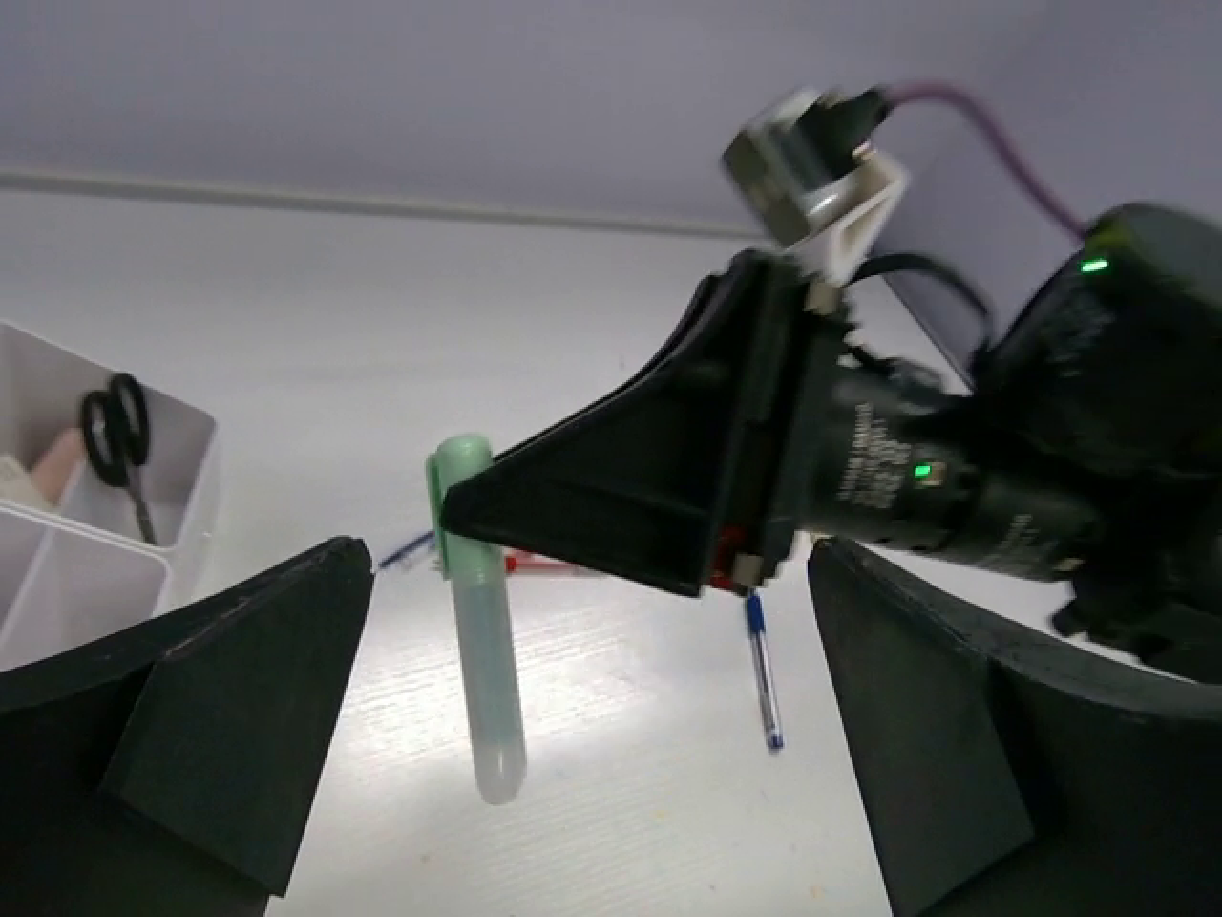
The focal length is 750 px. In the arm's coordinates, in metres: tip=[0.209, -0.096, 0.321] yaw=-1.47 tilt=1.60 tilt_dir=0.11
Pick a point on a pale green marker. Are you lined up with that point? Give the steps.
Pale green marker: pixel (482, 661)
Going straight down, the gripper lands at: (389, 889)
Offset right in the picture: about -0.002 m
Offset up in the picture: about 0.023 m
Picture right, in the arm's axes = (cos(yaw), sin(yaw)) = (cos(-1.47), sin(-1.47)) = (0.101, -0.995)
Picture up, in the arm's axes = (-sin(yaw), cos(yaw)) = (0.995, 0.101)
Move = offset right * picture right + offset up * picture up = -0.002 * (0.101, -0.995) + 0.023 * (0.995, 0.101) = (0.023, 0.004) m
New position = tip + move = (0.209, -0.096) + (0.023, 0.004) = (0.232, -0.092) m
Length of the move = sqrt(0.023^2 + 0.004^2) = 0.023 m
Lined up (within 0.02 m)? 0.023 >= 0.02, so no
